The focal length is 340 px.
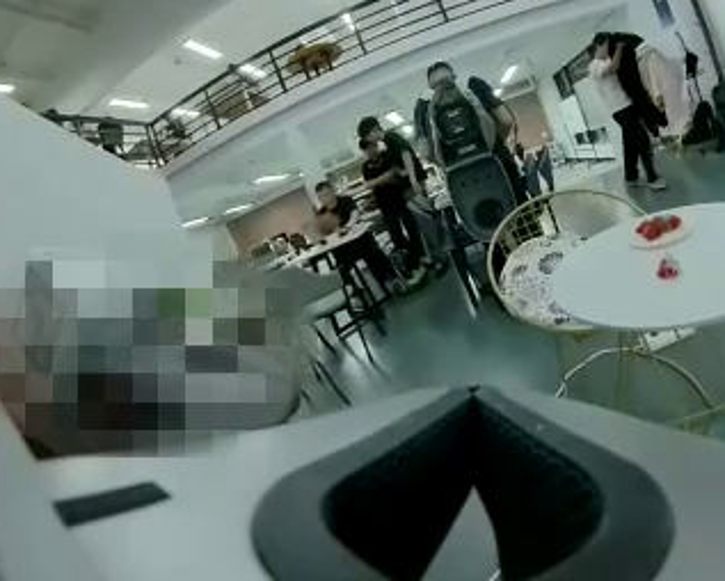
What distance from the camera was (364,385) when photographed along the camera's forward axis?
7.096ft

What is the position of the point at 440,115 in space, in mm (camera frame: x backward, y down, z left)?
(-1730, -965, -388)

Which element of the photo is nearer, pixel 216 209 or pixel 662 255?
pixel 662 255

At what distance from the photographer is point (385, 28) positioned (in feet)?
13.342

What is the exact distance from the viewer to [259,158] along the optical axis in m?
5.132

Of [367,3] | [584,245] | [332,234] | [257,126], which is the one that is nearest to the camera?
[584,245]

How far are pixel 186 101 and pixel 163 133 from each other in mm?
704

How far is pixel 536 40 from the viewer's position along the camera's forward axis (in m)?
3.688

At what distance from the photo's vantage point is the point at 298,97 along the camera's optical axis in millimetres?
4562

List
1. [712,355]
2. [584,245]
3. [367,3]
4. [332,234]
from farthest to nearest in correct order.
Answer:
[367,3]
[332,234]
[712,355]
[584,245]

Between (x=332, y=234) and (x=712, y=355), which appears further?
(x=332, y=234)

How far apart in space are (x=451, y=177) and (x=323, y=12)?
432.2 cm

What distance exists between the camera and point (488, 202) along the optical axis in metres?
1.764

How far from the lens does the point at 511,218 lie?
1056mm

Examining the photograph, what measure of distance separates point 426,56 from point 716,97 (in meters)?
3.781

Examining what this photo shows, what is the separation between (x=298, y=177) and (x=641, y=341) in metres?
4.903

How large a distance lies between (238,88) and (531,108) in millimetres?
4693

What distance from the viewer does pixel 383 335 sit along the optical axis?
8.815ft

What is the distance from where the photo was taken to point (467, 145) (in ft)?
5.666

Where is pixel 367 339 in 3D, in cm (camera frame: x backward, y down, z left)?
(-277.5, 38.0, -2.9)

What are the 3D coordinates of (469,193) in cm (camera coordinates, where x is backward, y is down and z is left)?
(-178.3, -53.1, -57.2)

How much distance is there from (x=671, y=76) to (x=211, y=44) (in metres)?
6.516

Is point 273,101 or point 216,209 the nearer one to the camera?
point 273,101
